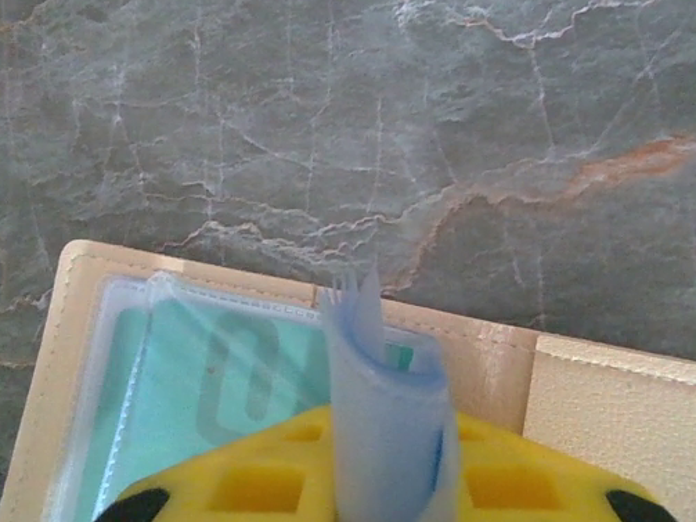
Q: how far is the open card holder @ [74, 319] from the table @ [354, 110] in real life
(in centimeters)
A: 8 centimeters
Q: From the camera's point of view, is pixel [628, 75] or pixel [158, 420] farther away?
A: pixel [158, 420]
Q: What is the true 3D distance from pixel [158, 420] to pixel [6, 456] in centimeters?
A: 5 centimeters
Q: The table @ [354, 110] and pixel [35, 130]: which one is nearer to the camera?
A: the table @ [354, 110]
